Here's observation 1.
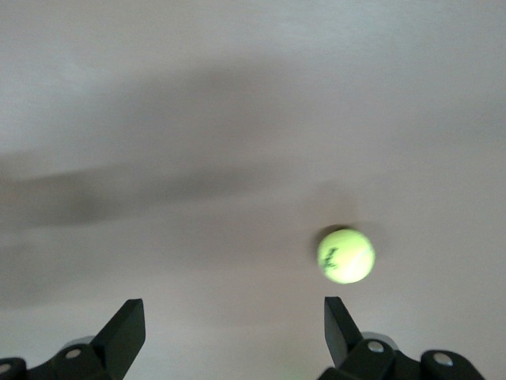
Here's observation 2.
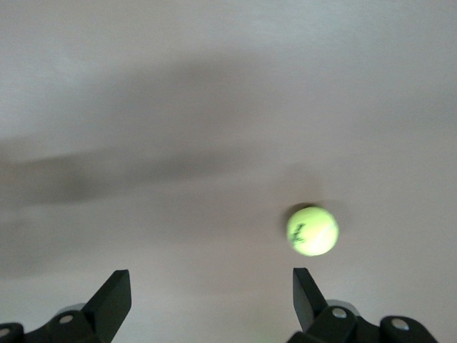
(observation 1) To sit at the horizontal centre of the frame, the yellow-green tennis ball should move left.
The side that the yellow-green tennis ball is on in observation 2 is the right.
